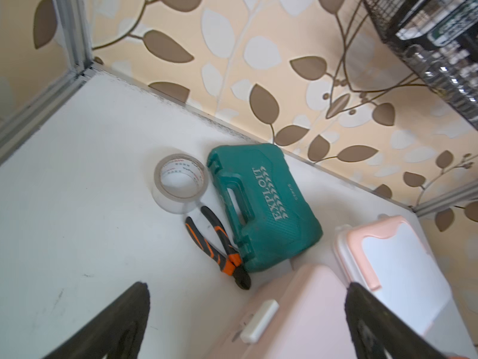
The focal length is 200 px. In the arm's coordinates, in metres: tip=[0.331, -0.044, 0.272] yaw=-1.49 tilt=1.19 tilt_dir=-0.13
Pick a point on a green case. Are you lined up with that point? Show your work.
Green case: at (281, 228)
Where the gripper would land, going straight down: (162, 328)
Gap right in the image ≈ 0.173 m
Gap up in the image ≈ 0.149 m
Image right, in the arm's axes = (cos(yaw), sin(yaw)) = (cos(-1.49), sin(-1.49)) = (0.081, -0.997)
Image up, in the arm's axes = (-sin(yaw), cos(yaw)) = (0.997, 0.081)
Move = gap right × image right + gap up × image up = 0.173 × (0.081, -0.997) + 0.149 × (0.997, 0.081) = (0.163, -0.160) m
New position = tip + move = (0.331, -0.044) + (0.163, -0.160) = (0.494, -0.204) m
Length of the move = √(0.163² + (-0.160)²) = 0.228 m
Lined up (within 0.02 m)? 0.228 ≥ 0.02, so no
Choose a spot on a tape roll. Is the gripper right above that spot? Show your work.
Tape roll: at (179, 177)
Where the gripper would land, going straight down: (162, 328)
Gap right in the image ≈ -0.026 m (measured parallel to the ground, though from here the point appears right of the landing spot)
Gap up in the image ≈ 0.236 m
Image right, in the arm's axes = (cos(yaw), sin(yaw)) = (cos(-1.49), sin(-1.49)) = (0.081, -0.997)
Image up, in the arm's axes = (-sin(yaw), cos(yaw)) = (0.997, 0.081)
Move = gap right × image right + gap up × image up = -0.026 × (0.081, -0.997) + 0.236 × (0.997, 0.081) = (0.233, 0.045) m
New position = tip + move = (0.331, -0.044) + (0.233, 0.045) = (0.564, 0.001) m
Length of the move = √(0.233² + 0.045²) = 0.237 m
Lined up (within 0.02 m)? 0.237 ≥ 0.02, so no
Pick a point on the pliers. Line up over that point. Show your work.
Pliers: at (229, 263)
Where the gripper would land, going straight down: (162, 328)
Gap right in the image ≈ 0.086 m
Gap up in the image ≈ 0.087 m
Image right, in the arm's axes = (cos(yaw), sin(yaw)) = (cos(-1.49), sin(-1.49)) = (0.081, -0.997)
Image up, in the arm's axes = (-sin(yaw), cos(yaw)) = (0.997, 0.081)
Move = gap right × image right + gap up × image up = 0.086 × (0.081, -0.997) + 0.087 × (0.997, 0.081) = (0.094, -0.079) m
New position = tip + move = (0.331, -0.044) + (0.094, -0.079) = (0.425, -0.123) m
Length of the move = √(0.094² + (-0.079)²) = 0.123 m
Already lined up (within 0.02 m)? 0.123 ≥ 0.02, so no
